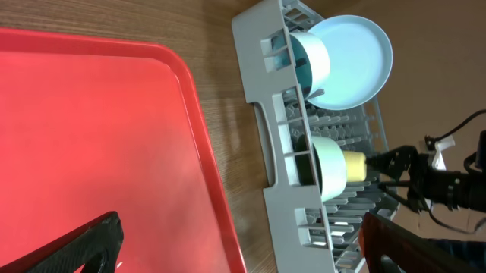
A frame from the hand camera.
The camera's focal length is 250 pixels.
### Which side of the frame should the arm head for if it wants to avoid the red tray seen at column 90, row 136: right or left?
right

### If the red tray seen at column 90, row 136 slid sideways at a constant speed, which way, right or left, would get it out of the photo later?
right

